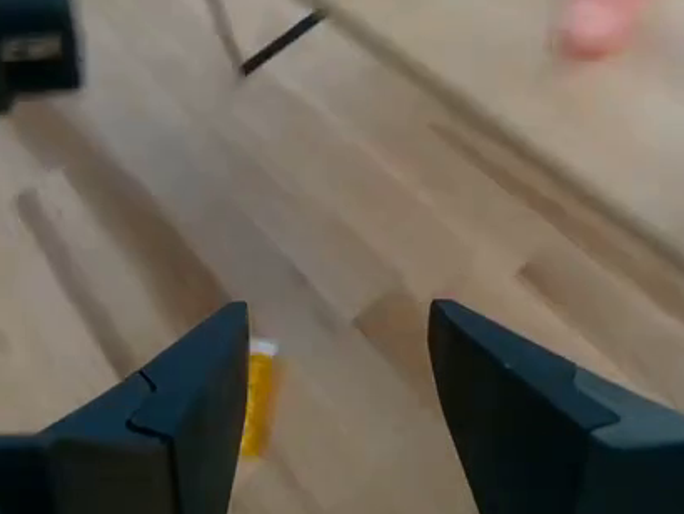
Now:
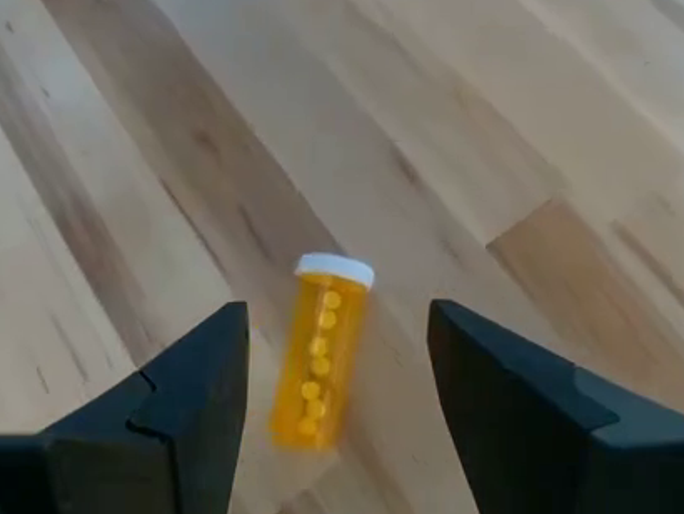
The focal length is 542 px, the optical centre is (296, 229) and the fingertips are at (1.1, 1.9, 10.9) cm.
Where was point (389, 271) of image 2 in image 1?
[292, 345]
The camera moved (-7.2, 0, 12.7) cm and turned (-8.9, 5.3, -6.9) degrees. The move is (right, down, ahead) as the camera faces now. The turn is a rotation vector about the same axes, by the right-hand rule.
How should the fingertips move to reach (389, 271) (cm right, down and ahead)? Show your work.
Match in image 1: (292, 345)
Lens distortion: small
Without the rotation = (292, 345) rotated by (8.9, -5.3, 6.9) degrees = (234, 255)
Shift in x = 234 − 389 = -155 px
Pixels from centre = 234 − 296 = -62 px
Depth = (focal length × move right − pixels from centre × move ahead) ÷ shift = (542 × (-7.2) − (-62) × 12.7) ÷ (-155) = (-3902.4 − (-787.4)) ÷ (-155) = -3115 ÷ (-155) = 20.1 cm
Right of the camera = (x − centre x) × depth ÷ focal length = (389 − 296) × 20.1 ÷ 542 = 3.4 cm
Down from the camera = (y − centre y) × depth ÷ focal length = (271 − 229) × 20.1 ÷ 542 = 1.6 cm
Offset = (right, down, depth) − fingertips = (3.4, 1.6, 20.1) − (1.1, 1.9, 10.9) = (2.3, -0.3, 9.2) cm
Between the fingers? no
